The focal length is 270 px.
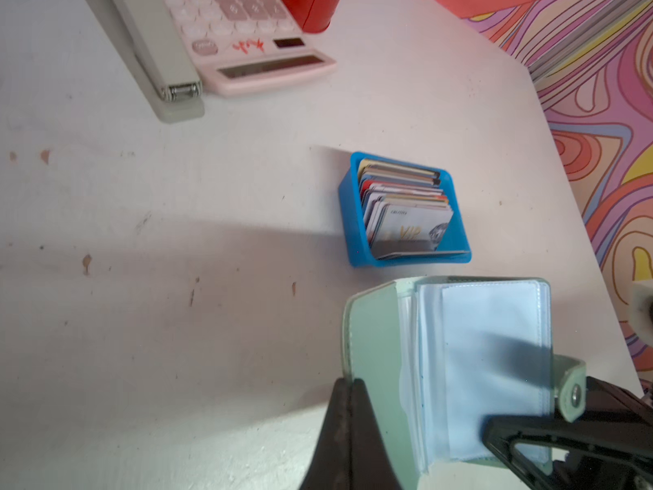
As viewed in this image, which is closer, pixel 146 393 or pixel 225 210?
pixel 146 393

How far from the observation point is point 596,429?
0.430ft

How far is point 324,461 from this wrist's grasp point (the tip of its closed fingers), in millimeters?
33

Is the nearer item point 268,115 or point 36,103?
point 36,103

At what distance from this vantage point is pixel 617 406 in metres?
0.145

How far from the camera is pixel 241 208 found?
0.214 meters

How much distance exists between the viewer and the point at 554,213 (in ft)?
1.568

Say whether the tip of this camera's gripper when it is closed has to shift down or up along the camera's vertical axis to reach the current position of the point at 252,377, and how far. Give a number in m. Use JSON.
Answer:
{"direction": "down", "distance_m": 0.031}

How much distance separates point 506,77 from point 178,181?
2.218 ft

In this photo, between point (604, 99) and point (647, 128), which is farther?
point (604, 99)

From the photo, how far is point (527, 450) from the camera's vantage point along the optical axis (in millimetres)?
146

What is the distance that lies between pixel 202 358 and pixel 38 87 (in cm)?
18.1

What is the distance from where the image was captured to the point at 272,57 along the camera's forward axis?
230 mm

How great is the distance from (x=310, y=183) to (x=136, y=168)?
125mm

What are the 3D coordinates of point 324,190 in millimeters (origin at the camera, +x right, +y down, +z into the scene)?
(0, -48, 254)

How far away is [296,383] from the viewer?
196 mm

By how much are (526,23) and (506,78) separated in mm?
146

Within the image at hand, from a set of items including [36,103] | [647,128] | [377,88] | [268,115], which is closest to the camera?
[36,103]

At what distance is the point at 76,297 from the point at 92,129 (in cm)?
9.9

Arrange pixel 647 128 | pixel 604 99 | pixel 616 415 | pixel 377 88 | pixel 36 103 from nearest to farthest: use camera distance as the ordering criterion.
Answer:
1. pixel 616 415
2. pixel 36 103
3. pixel 377 88
4. pixel 647 128
5. pixel 604 99

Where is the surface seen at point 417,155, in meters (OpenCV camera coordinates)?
(0.116, -0.105, 0.334)

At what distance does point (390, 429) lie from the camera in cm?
12.8

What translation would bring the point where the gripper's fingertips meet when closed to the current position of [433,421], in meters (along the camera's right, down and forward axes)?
(0.053, 0.041, 0.054)

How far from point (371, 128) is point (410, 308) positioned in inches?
8.88

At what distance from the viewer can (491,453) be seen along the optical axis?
15.1cm

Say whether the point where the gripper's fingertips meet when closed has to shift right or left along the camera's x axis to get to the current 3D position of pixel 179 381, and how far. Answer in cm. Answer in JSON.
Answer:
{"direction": "left", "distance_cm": 9.2}

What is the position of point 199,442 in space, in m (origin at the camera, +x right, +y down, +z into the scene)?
(-0.072, 0.106, 0.165)
